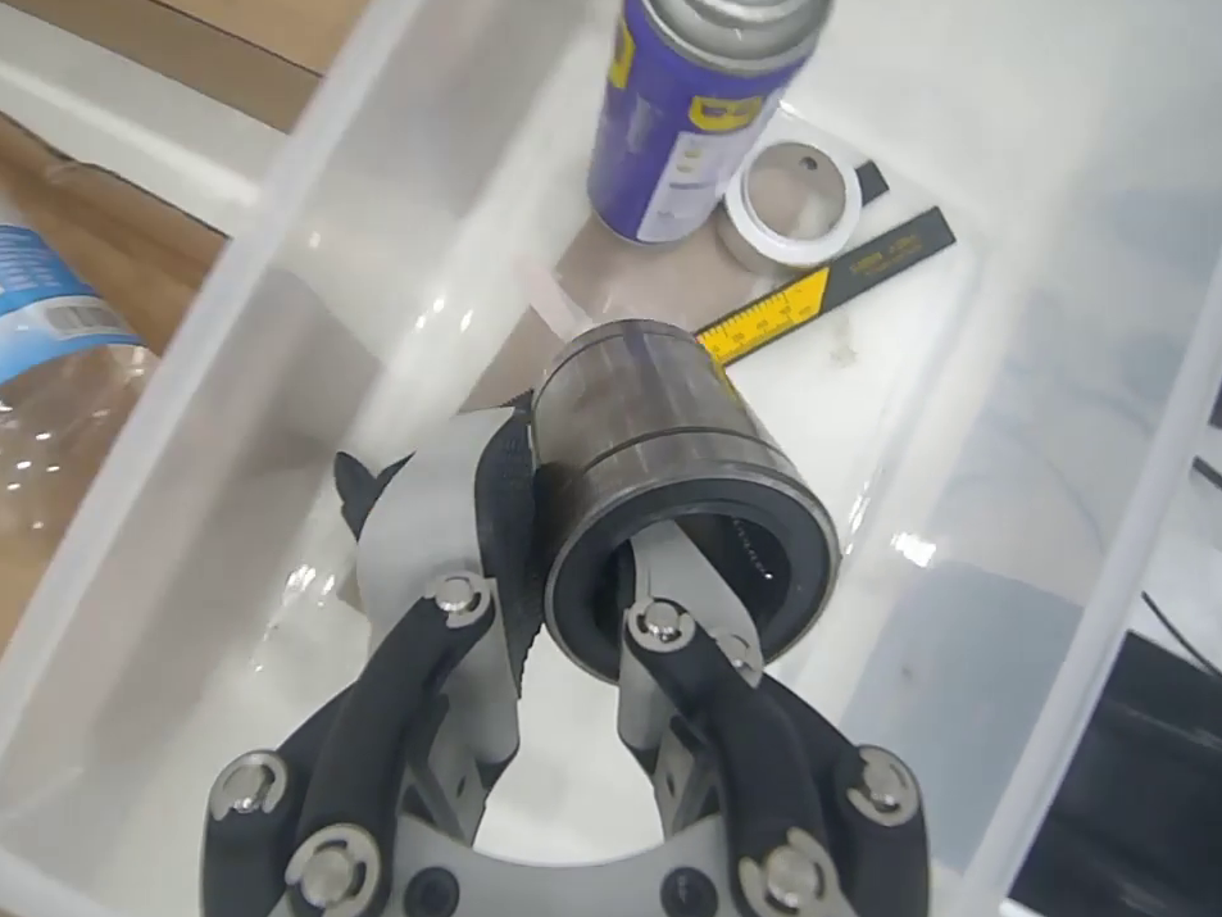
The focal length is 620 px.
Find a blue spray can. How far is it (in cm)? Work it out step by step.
Position in the image: (698, 90)
Edge pixels: (619, 7), (801, 70)
Apparent span = sqrt((801 - 619)^2 + (70 - 7)^2) = 193 px
Actual span ≈ 4.1 cm
Depth = focal length * actual span / apparent span = 620 * 4.1 / 193 = 13.2 cm
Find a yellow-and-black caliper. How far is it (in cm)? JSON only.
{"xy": [830, 286], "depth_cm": 21.5}
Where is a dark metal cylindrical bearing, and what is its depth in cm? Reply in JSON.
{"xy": [650, 476], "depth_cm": 10.3}
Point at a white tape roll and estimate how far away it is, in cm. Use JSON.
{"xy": [793, 201], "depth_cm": 21.6}
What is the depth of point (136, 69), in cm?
20.7
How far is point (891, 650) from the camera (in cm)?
21.6
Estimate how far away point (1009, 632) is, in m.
0.151
